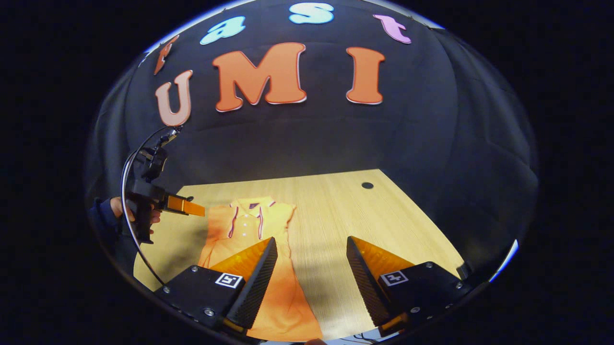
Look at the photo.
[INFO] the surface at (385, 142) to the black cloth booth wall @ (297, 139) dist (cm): 39.6
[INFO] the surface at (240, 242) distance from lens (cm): 35.5
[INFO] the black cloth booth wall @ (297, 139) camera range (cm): 59.4
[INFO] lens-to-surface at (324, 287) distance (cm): 24.1
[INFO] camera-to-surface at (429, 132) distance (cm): 55.7
